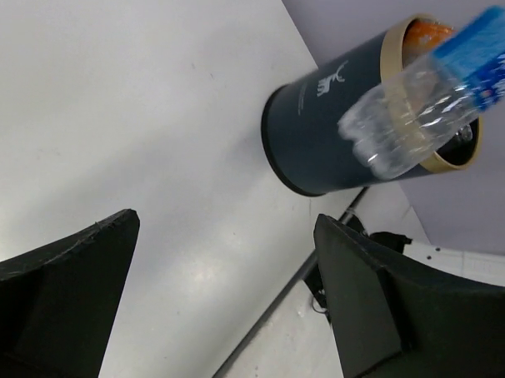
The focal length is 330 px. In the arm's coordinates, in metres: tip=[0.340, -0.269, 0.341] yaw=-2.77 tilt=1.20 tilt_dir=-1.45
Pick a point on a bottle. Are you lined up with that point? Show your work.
Bottle: pixel (407, 116)
Where the gripper would land, going straight down: (92, 244)
Gap right in the image ≈ 0.129 m
Gap up in the image ≈ 0.077 m
Image right, in the arm's axes = (cos(yaw), sin(yaw)) = (cos(-2.77), sin(-2.77)) = (-0.932, -0.363)
Image up, in the arm's axes = (-sin(yaw), cos(yaw)) = (0.363, -0.932)
Move = gap right · image right + gap up · image up = 0.129 · (-0.932, -0.363) + 0.077 · (0.363, -0.932) = (-0.092, -0.119) m
Goal = tip + move = (0.340, -0.269) + (-0.092, -0.119) = (0.248, -0.388) m
Length of the move = √((-0.092)² + (-0.119)²) = 0.150 m
Lined up (within 0.02 m)? 0.150 ≥ 0.02, so no
